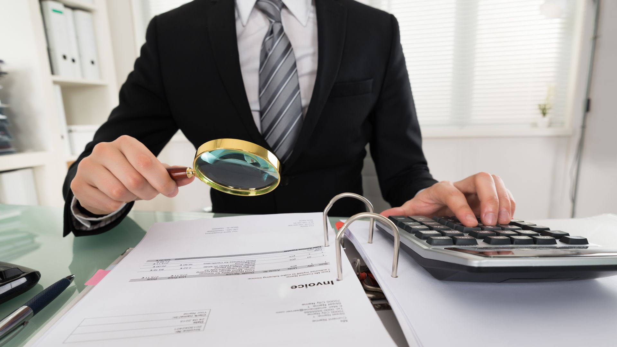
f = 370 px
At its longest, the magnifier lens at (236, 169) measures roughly 8.0 centimetres.
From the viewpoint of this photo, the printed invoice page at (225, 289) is 26.0 centimetres away.
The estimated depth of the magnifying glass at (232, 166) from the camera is 34.2 centimetres.
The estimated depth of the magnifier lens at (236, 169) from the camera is 34.5 centimetres.
